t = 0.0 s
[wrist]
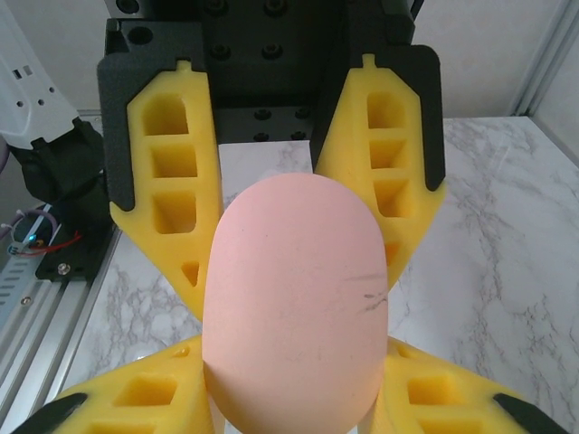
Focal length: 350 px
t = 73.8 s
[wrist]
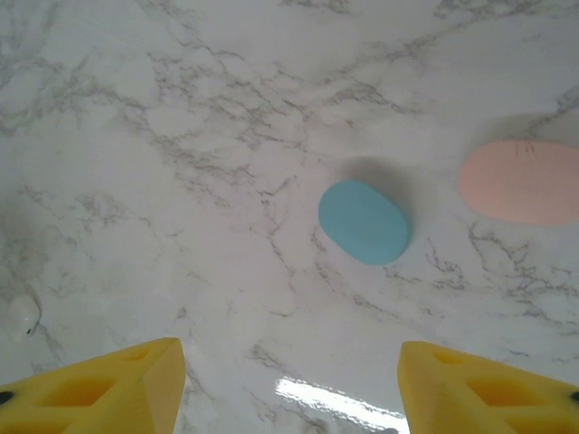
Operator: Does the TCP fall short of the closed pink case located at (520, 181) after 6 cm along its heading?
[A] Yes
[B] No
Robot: A
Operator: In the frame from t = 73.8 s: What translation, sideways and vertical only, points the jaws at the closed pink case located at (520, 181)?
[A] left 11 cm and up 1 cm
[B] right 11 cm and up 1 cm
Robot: B
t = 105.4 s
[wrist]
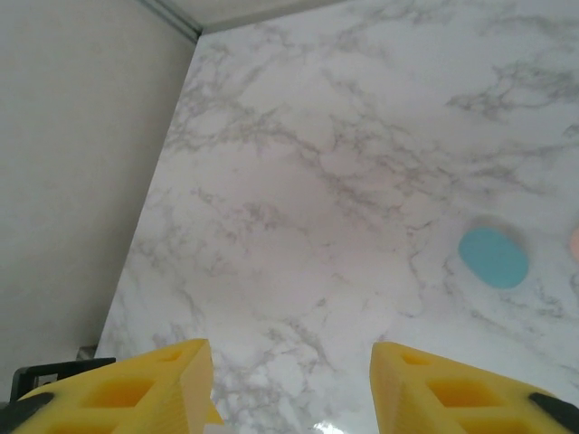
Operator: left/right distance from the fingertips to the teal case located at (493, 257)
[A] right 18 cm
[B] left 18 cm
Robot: A
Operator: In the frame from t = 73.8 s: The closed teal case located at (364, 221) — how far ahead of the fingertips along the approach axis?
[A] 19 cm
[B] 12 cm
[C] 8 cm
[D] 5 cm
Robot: B
